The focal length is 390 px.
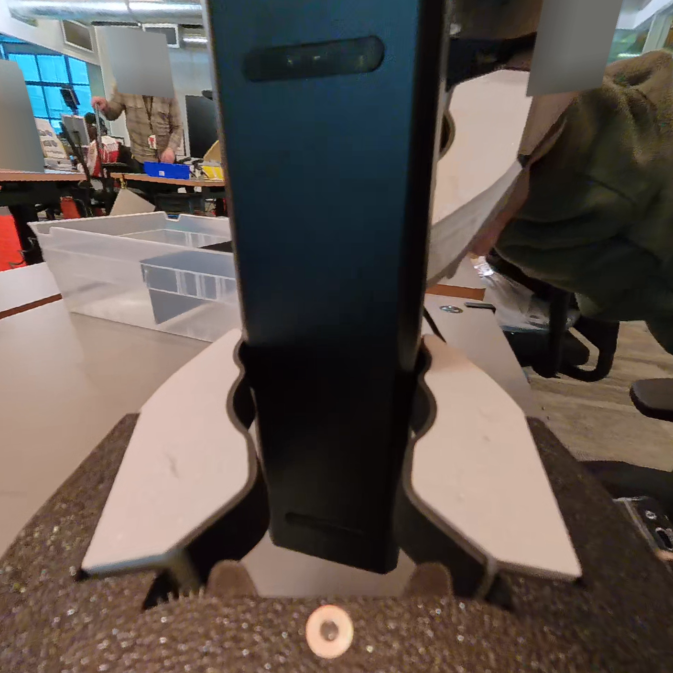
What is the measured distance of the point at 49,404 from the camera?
293 millimetres

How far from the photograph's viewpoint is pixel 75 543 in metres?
0.06

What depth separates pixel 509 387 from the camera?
0.37 meters

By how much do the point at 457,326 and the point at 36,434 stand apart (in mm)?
470

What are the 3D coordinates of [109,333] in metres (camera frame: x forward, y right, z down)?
(0.424, -0.250, -0.001)

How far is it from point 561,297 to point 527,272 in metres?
0.87

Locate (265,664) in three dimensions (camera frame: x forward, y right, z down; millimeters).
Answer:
(43, -8, 39)

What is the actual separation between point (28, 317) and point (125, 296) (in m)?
0.13

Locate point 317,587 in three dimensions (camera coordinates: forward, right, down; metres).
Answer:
(0.173, -0.009, 0.119)

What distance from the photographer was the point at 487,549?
2.36 inches

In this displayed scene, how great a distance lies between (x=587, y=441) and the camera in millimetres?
1483

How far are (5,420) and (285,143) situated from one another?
30.9cm

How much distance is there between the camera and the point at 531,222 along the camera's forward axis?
0.24 meters

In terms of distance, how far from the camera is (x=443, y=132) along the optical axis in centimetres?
14.4

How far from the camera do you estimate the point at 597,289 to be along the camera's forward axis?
0.866ft

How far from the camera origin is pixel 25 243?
7.001ft

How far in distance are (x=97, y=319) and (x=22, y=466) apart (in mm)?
266

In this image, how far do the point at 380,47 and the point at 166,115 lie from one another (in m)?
4.29
